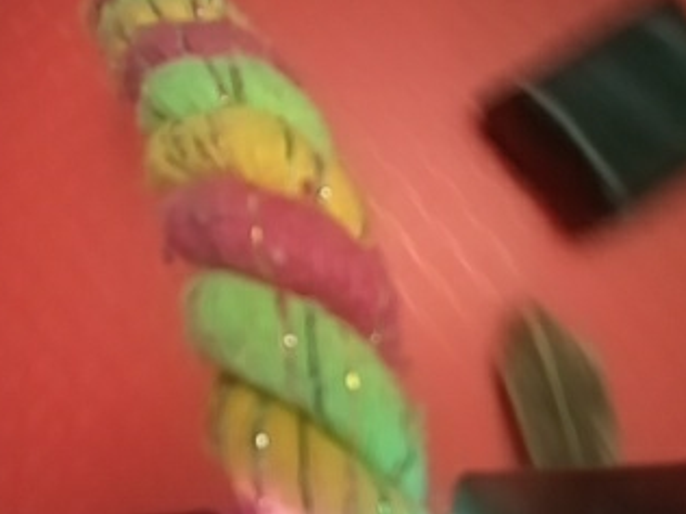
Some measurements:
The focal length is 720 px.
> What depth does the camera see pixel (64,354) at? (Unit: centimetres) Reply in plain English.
Close to 15.9 centimetres.
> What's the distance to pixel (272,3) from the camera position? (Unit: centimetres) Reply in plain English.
The depth is 17.1 centimetres.
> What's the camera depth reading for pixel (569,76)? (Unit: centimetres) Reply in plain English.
It's about 15.2 centimetres away.
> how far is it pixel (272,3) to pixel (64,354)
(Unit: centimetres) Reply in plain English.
~9.4 centimetres
